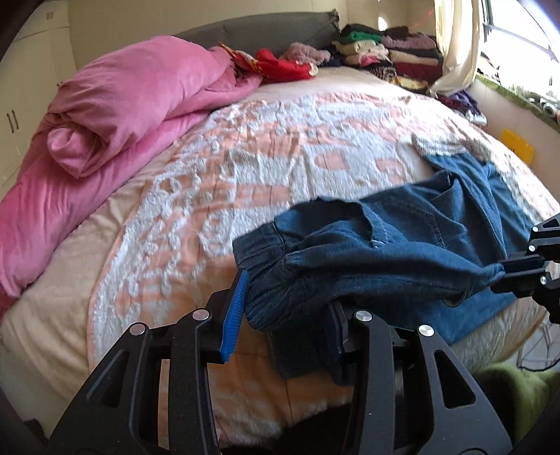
Q: closest to cam between the surface at [103, 304] and the surface at [173, 129]?
A: surface at [103, 304]
Q: Give the depth of the surface at [450, 219] relative to the camera. In cm, please. Leave out the unit.
A: 16.8
Q: distance from camera to the surface at [223, 190], in cm? Leave out the unit.
A: 28.7
